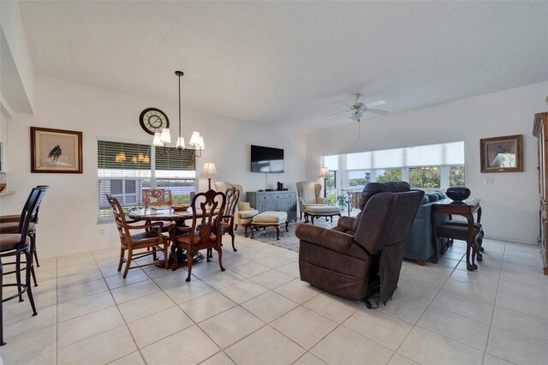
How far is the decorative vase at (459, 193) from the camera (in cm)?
309.6
